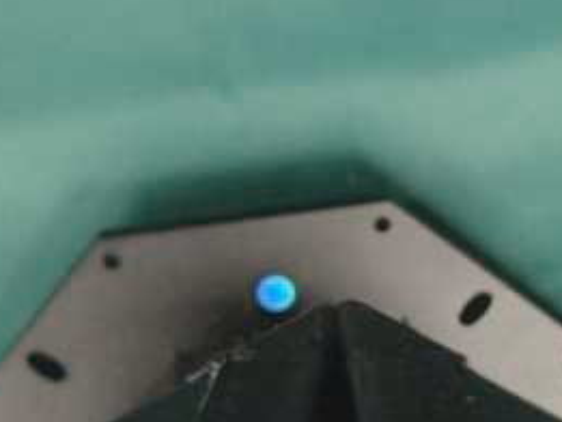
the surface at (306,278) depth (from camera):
11.0 inches
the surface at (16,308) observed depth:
11.4 inches
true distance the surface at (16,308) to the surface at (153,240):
1.4 inches
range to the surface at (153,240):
10.8 inches
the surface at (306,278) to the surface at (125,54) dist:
2.2 inches
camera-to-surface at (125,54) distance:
10.7 inches
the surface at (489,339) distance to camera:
11.1 inches
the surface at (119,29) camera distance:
10.6 inches
